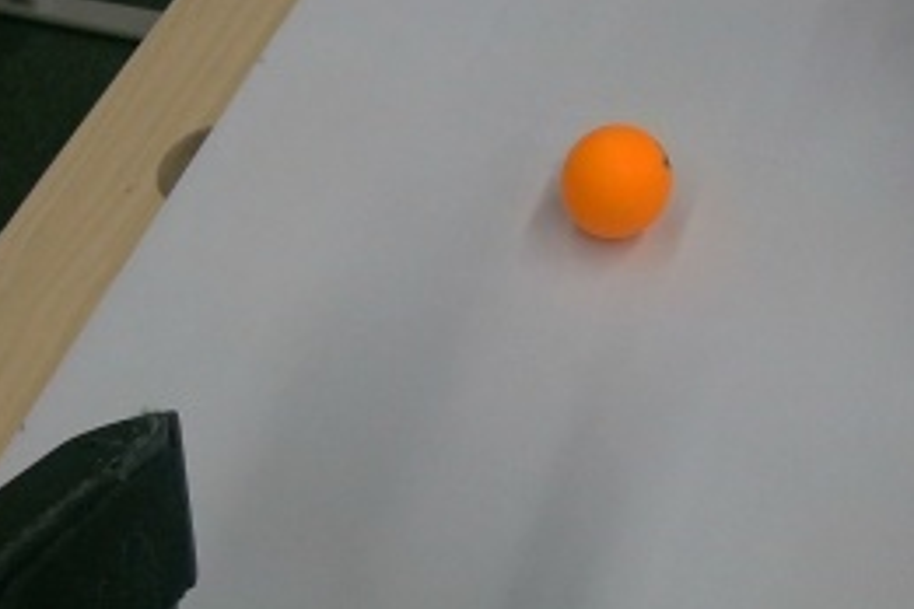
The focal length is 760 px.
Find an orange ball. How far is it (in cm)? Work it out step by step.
Pixel: (614, 173)
Edge pixels: (593, 135), (640, 229)
Apparent size = √((640 − 593)² + (229 − 135)²) = 105 px
Actual size ≈ 3.7 cm
Depth = focal length × actual size ÷ apparent size = 760 × 3.7 ÷ 105 = 26.8 cm
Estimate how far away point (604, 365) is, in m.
0.276
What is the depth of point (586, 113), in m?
0.331
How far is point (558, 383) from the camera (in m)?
0.276
